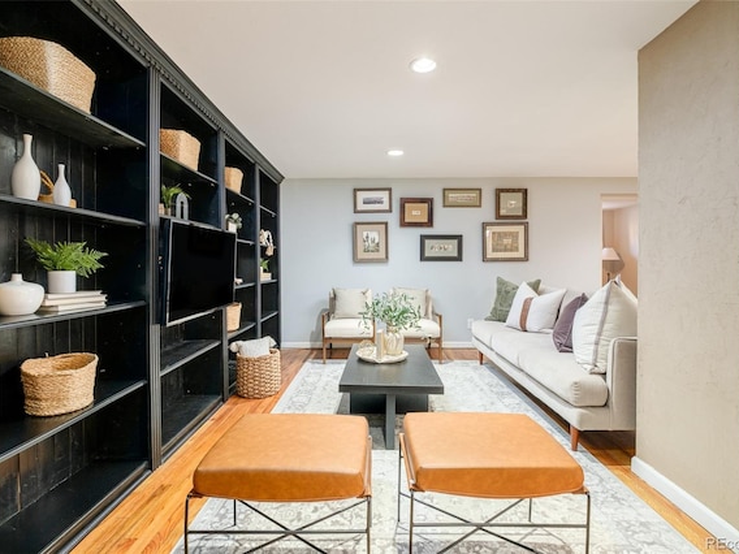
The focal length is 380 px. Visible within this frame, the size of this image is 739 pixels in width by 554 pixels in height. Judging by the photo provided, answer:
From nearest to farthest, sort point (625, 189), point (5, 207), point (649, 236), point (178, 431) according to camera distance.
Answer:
1. point (5, 207)
2. point (649, 236)
3. point (178, 431)
4. point (625, 189)

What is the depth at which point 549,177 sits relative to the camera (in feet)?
16.8

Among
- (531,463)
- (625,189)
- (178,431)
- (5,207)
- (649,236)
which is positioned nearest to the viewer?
(531,463)

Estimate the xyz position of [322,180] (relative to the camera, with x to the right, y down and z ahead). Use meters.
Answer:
(-0.65, -1.33, 5.17)

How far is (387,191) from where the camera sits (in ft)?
16.7

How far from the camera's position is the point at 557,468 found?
49.4 inches

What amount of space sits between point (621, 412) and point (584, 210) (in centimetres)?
374

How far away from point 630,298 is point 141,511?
2.90 meters

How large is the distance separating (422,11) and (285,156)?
103 inches

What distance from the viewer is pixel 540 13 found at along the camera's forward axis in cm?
173

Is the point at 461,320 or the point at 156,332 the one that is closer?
the point at 156,332

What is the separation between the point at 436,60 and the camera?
2128 mm

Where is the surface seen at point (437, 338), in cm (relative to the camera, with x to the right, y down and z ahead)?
(83, 75, 456)

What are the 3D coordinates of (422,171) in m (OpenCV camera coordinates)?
(0.67, -1.34, 4.72)

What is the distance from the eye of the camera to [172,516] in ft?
5.53

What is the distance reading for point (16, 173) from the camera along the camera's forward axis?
4.83ft

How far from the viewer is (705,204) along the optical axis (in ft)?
5.20

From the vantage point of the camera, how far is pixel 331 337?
4502mm

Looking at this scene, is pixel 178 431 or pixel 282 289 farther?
pixel 282 289

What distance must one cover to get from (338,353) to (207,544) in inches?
134

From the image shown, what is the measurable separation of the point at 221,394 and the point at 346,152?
8.62 feet

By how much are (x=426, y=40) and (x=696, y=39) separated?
1.20 m

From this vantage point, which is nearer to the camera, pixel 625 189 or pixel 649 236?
pixel 649 236
